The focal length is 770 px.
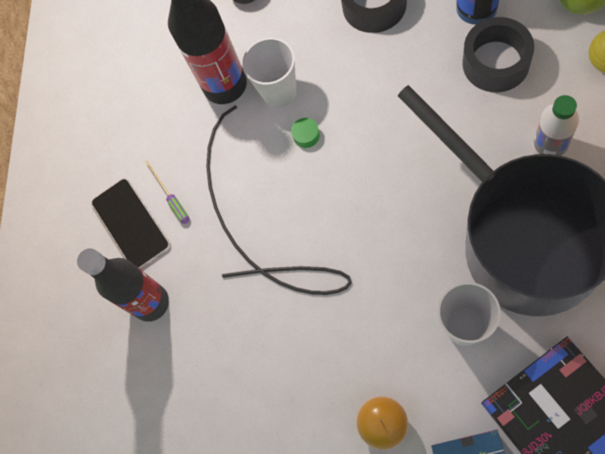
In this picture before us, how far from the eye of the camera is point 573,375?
101.7 cm

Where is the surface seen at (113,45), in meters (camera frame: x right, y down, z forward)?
(-0.325, -0.312, 1.329)

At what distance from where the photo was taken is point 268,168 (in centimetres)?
121.2

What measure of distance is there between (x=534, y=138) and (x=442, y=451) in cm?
47.1

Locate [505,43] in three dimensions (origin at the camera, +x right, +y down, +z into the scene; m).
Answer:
(0.322, -0.291, 1.222)

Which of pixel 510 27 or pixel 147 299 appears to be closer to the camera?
pixel 147 299

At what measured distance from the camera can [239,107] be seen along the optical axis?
1.25 metres

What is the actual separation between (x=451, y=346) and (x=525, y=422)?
14.3cm

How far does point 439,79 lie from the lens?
1.22m

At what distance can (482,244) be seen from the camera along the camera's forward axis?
1.12 metres

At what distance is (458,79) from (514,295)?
38.7 centimetres

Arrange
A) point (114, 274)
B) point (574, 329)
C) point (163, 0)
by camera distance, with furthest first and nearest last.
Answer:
point (163, 0), point (574, 329), point (114, 274)

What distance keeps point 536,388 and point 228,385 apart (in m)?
0.43

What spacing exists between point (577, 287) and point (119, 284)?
628 millimetres

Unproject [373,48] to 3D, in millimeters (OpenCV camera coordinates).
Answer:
(116, -291, 1254)

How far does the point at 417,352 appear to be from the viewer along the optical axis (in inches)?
42.80

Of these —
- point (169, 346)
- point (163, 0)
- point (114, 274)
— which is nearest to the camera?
point (114, 274)

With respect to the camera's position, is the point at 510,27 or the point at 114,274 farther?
the point at 510,27

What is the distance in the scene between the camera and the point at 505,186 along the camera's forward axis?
1.11 m

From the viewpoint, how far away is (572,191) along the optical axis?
1.10m

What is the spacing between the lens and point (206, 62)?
1.14 m

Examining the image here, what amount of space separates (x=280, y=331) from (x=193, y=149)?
334 millimetres
